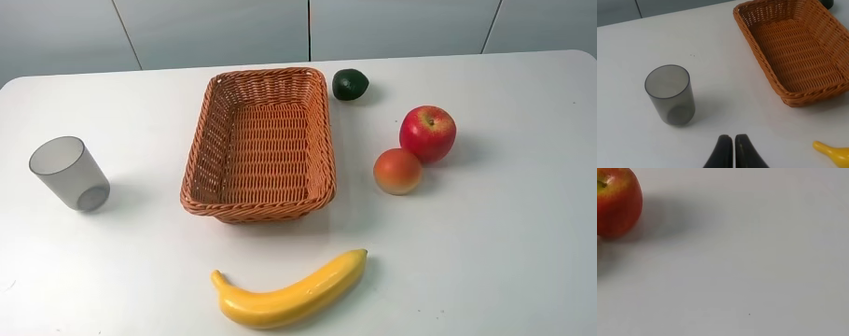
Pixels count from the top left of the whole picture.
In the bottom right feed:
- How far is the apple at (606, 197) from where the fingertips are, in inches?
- 13.1 inches
